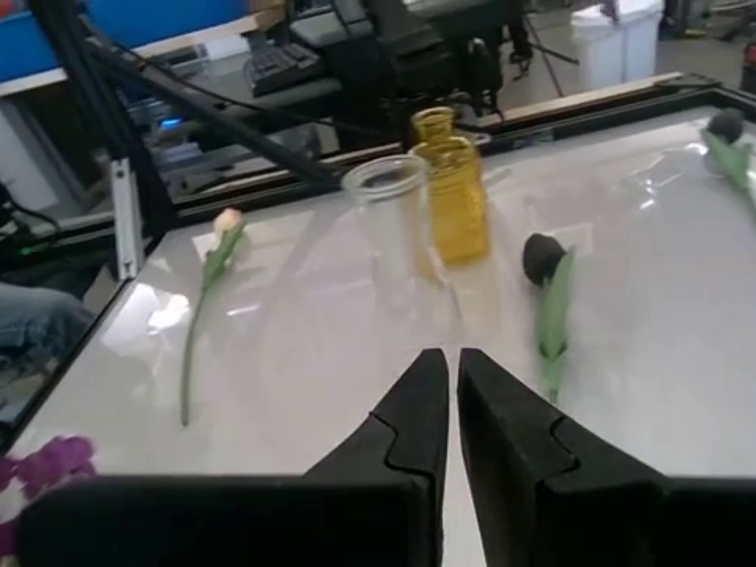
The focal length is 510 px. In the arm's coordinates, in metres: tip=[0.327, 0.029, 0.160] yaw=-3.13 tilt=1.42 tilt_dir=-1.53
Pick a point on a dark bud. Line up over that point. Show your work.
Dark bud: pixel (544, 259)
Where the gripper would land: below the picture
Error right in the picture ≈ 0.068 m
Error up in the picture ≈ 0.257 m
Picture right, in the arm's axes = (cos(yaw), sin(yaw)) = (cos(-3.13), sin(-3.13)) = (-1.000, -0.012)
Picture up, in the arm's axes = (-sin(yaw), cos(yaw)) = (0.012, -1.000)
Move = error right × picture right + error up × picture up = 0.068 × (-1.000, -0.012) + 0.257 × (0.012, -1.000) = (-0.065, -0.258) m
New position = tip + move = (0.327, 0.029) + (-0.065, -0.258) = (0.262, -0.229) m
Distance to move = √((-0.065)² + (-0.258)²) = 0.266 m
Lined up already (within 0.02 m)? 0.266 ≥ 0.02, so no
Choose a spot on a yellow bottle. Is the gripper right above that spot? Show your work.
Yellow bottle: pixel (452, 186)
Where the gripper would land: below the picture
Error right in the picture ≈ 0.013 m
Error up in the picture ≈ 0.320 m
Picture right, in the arm's axes = (cos(yaw), sin(yaw)) = (cos(-3.13), sin(-3.13)) = (-1.000, -0.012)
Picture up, in the arm's axes = (-sin(yaw), cos(yaw)) = (0.012, -1.000)
Move = error right × picture right + error up × picture up = 0.013 × (-1.000, -0.012) + 0.320 × (0.012, -1.000) = (-0.009, -0.320) m
New position = tip + move = (0.327, 0.029) + (-0.009, -0.320) = (0.318, -0.291) m
Distance to move = √((-0.009)² + (-0.320)²) = 0.320 m
Lined up (within 0.02 m)? 0.320 ≥ 0.02, so no
